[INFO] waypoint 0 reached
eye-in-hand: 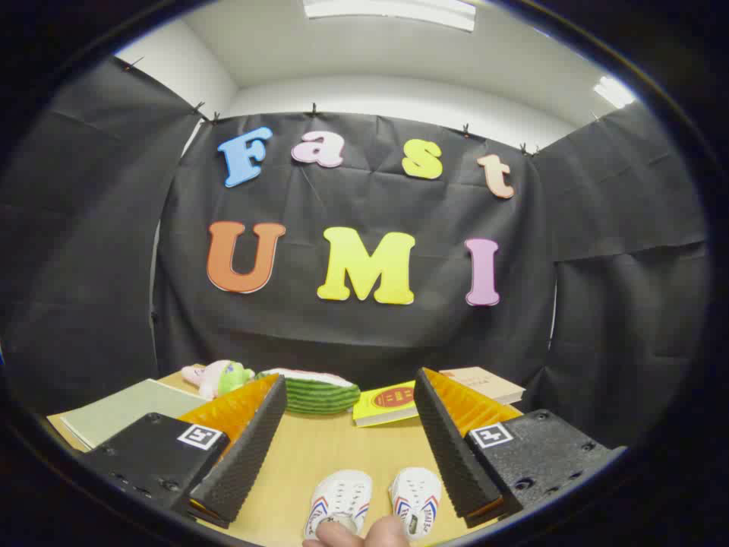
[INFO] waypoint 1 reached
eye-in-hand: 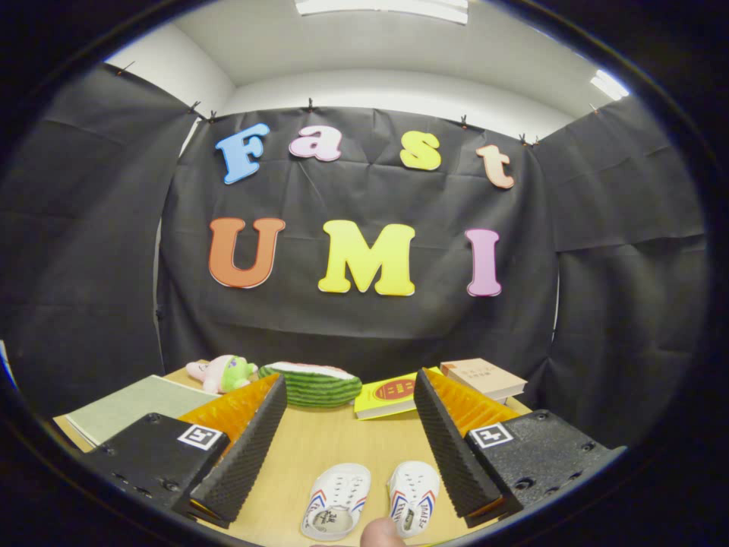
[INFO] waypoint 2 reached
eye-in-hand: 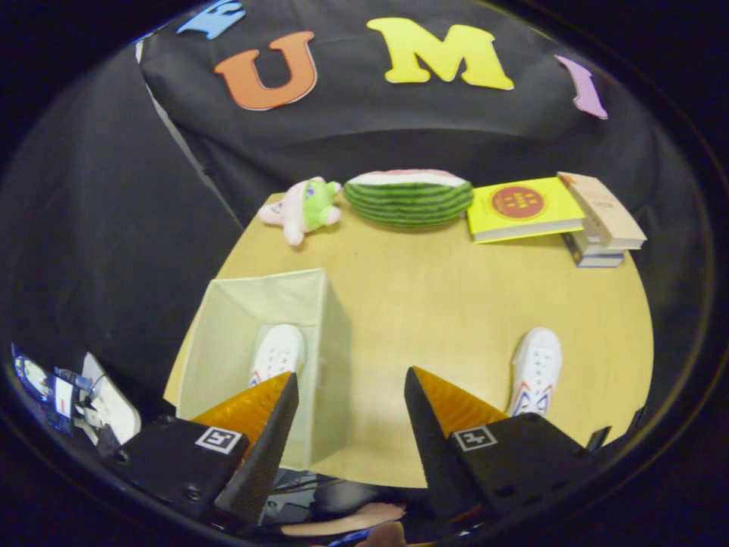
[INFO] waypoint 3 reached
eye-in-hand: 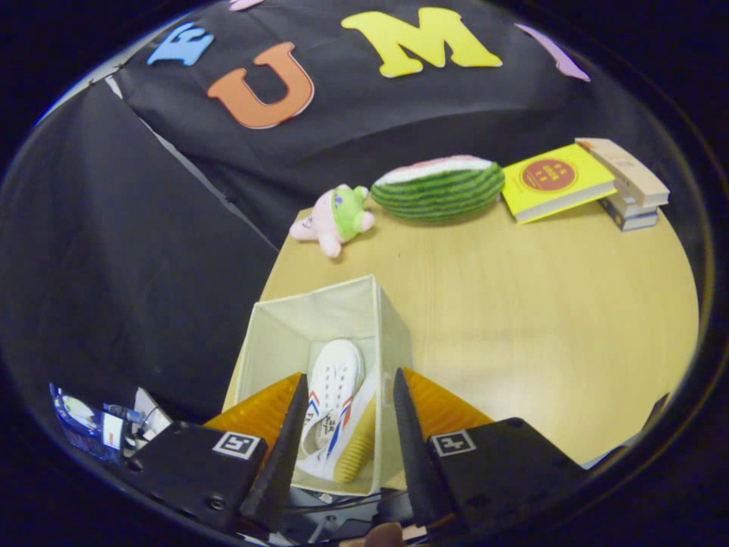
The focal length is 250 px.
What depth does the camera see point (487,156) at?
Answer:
About 59.2cm.
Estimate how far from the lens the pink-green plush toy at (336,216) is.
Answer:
The pink-green plush toy at (336,216) sits about 53.4cm away.
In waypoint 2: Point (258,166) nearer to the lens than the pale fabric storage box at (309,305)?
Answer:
no
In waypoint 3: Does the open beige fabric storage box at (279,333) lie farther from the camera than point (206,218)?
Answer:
no
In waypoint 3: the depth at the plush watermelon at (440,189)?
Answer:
Roughly 42.7cm.
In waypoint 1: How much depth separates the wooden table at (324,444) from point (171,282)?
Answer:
Depth difference is 41.0cm.
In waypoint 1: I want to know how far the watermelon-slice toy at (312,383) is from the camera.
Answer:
56.0cm or so.
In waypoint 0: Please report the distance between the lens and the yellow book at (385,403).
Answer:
It's about 57.7cm away.
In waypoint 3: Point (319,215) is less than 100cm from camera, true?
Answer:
yes
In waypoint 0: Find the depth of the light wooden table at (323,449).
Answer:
Estimated at 40.2cm.
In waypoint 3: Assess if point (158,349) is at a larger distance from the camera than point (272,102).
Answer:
yes
